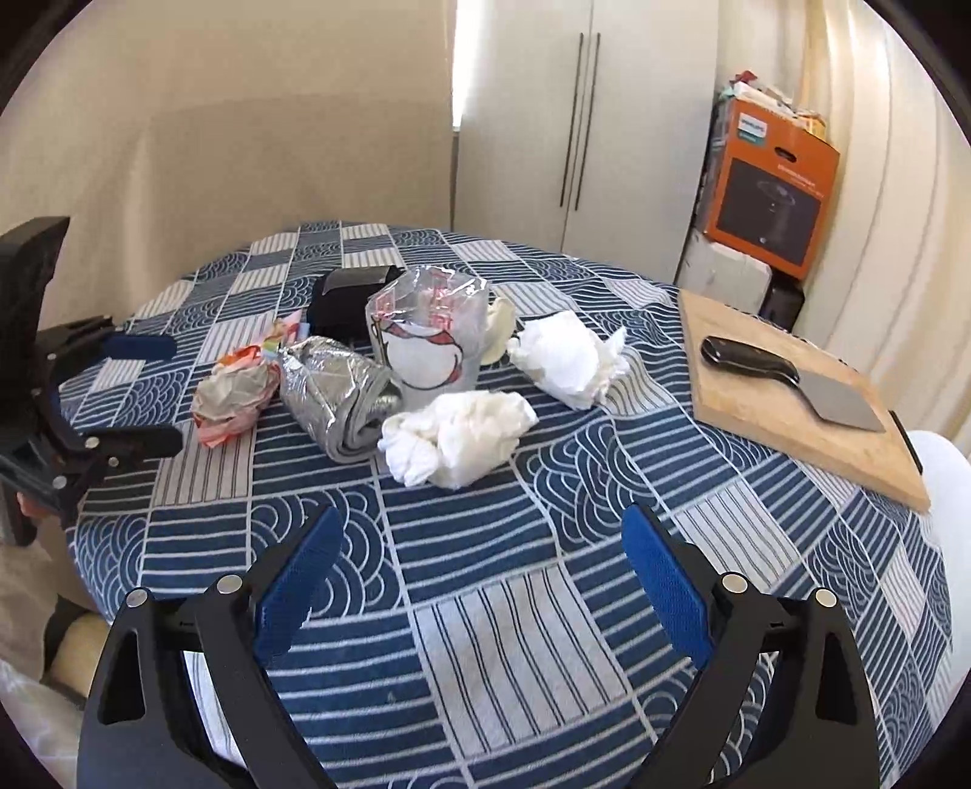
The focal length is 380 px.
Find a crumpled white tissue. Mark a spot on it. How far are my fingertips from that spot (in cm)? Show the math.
Where the fingertips would meet: pixel (478, 508), depth ≈ 12.9 cm
Crumpled white tissue: pixel (455, 437), depth ≈ 17.2 cm
Forward = object depth − fingertip depth = 17.2 − 12.9 = 4.3 cm
Right of the fingertips ≈ -1.0 cm
Down from the fingertips ≈ -2.2 cm
Total distance = √(forward² + right² + down²) = √(4.3² + (-1.0)² + (-2.2)²) = 4.9 cm
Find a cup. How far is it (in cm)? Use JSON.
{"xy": [431, 340], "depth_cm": 18.5}
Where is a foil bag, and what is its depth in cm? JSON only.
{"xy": [340, 395], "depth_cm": 16.9}
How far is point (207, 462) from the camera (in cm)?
18.8
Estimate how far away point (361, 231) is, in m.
0.543
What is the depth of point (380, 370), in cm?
18.0
